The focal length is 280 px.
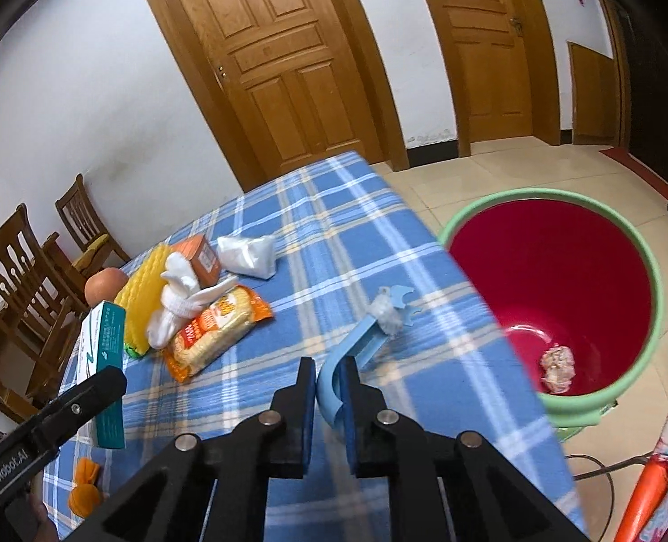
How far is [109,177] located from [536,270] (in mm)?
2042

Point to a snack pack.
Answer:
(215, 334)

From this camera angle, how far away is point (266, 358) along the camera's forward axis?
179 millimetres

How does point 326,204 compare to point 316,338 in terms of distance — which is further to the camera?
point 326,204

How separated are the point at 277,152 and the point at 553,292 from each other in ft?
5.487

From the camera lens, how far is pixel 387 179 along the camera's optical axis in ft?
4.957

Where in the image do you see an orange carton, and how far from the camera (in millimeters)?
(201, 258), 245 millimeters

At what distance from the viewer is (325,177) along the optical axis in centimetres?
35.8

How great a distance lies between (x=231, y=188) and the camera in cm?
151.1

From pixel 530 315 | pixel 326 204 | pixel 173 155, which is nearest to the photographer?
pixel 326 204

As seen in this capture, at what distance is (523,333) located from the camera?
0.361 meters

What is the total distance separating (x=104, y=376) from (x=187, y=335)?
0.093 meters

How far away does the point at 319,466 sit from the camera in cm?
11.7

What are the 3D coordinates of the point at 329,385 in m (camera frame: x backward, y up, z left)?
(-0.110, -0.049, 0.002)

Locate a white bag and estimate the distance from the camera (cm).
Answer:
[248,256], 23.3 cm

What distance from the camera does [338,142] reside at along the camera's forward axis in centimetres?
162.1

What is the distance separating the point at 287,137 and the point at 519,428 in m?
1.774

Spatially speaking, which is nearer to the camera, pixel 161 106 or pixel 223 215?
pixel 223 215

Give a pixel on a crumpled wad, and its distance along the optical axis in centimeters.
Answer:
(558,363), 28.5 centimeters

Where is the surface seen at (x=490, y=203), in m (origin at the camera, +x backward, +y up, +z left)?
(-0.265, 0.079, -0.174)

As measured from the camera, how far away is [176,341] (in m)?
0.192
